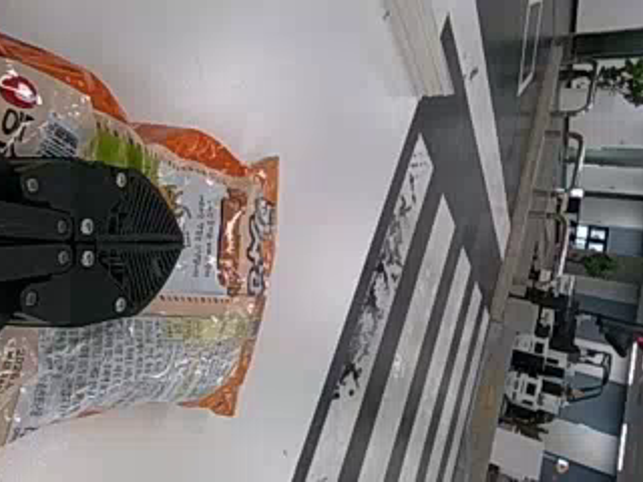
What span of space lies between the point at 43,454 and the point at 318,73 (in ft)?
1.081

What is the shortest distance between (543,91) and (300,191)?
307.33 inches

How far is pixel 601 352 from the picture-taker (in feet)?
34.085

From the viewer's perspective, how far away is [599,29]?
865.2cm

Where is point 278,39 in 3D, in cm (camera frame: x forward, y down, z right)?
(32.4, -15.1, -3.3)

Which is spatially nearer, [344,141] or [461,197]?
[344,141]

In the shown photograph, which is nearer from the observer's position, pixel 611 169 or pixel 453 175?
pixel 453 175

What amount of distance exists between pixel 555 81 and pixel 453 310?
17.150ft

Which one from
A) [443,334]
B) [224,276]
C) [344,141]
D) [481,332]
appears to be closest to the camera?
[224,276]

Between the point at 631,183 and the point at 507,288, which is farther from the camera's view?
the point at 631,183

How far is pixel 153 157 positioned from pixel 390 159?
0.338 metres

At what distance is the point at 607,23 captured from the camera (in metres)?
8.496

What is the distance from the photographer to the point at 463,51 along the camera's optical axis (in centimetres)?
321.5

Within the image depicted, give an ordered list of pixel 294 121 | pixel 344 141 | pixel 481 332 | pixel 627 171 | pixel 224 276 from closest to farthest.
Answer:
pixel 224 276
pixel 294 121
pixel 344 141
pixel 481 332
pixel 627 171

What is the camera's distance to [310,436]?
6.801ft

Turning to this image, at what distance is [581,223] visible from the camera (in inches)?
514.36

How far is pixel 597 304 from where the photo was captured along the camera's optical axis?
41.715 ft

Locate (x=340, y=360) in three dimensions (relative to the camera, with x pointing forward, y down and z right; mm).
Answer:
(2223, 608, 95)

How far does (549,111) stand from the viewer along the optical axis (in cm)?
696.8

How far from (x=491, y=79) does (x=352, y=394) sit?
126.06 inches

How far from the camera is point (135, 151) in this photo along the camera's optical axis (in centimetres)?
23.4

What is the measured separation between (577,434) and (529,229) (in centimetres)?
815.2

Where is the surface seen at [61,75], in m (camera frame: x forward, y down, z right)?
(0.199, -0.077, -0.122)
